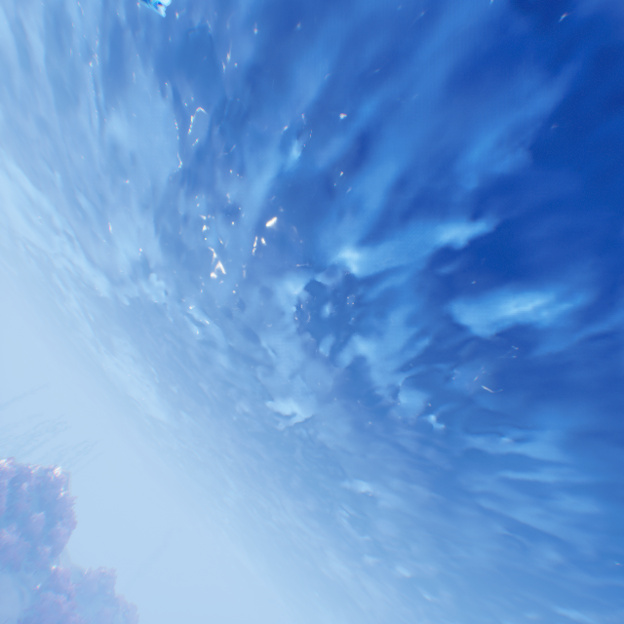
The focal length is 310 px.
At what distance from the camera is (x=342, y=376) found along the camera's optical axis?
12375mm

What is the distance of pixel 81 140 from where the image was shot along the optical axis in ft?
48.6

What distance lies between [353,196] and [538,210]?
4167 mm

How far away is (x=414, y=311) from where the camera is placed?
9039mm

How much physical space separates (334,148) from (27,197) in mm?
26369

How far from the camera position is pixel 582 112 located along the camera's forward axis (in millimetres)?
5281

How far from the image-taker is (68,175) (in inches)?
682

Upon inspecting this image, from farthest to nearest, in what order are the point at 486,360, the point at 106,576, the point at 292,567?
the point at 292,567 → the point at 106,576 → the point at 486,360

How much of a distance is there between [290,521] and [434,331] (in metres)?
23.7

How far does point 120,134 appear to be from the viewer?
12.8m

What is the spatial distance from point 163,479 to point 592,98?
65.5 meters

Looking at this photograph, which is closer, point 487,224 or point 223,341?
point 487,224

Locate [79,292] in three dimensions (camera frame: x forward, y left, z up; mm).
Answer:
(27344, 20380, 1666)

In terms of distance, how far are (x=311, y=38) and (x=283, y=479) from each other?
23.0 metres

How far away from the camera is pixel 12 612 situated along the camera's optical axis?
10.9 metres

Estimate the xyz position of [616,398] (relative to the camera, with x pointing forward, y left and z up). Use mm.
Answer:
(7145, -6977, -1976)

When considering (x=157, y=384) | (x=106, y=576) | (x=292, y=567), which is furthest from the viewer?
(x=292, y=567)

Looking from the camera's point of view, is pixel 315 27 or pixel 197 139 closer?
pixel 315 27

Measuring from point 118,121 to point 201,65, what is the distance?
5.71 metres

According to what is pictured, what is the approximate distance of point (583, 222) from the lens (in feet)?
19.6

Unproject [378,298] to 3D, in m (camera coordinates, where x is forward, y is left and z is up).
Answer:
(9.54, -2.04, 0.40)

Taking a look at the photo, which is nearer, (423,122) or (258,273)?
(423,122)

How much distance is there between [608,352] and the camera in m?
6.79
